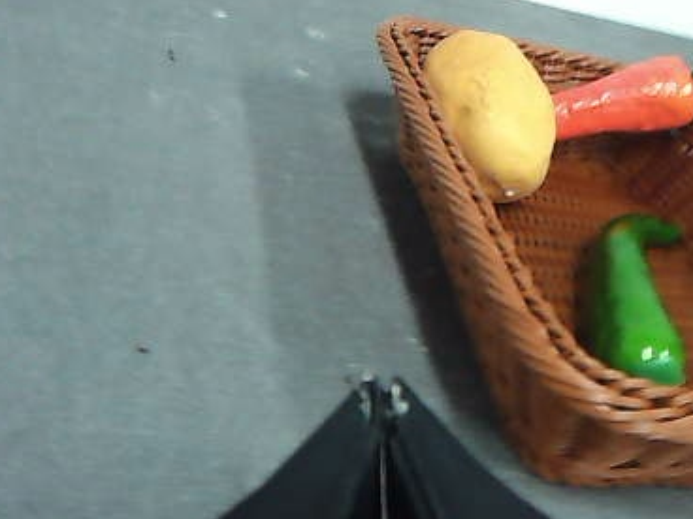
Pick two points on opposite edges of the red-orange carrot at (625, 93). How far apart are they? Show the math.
True size ≈ 3.5 cm
Edge pixels: (623, 68), (629, 131)
Apparent size = sqrt((629 - 623)^2 + (131 - 68)^2) = 63 px
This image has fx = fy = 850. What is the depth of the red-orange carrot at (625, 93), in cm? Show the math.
Depth = focal length * true size / apparent size = 850 * 3.5 / 63 = 47.2 cm
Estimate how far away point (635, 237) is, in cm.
39.4
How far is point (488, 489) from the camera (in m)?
0.094
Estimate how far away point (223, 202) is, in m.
0.375
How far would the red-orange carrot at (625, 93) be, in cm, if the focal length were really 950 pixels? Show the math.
Depth = focal length * true size / apparent size = 950 * 3.5 / 63 = 52.8 cm
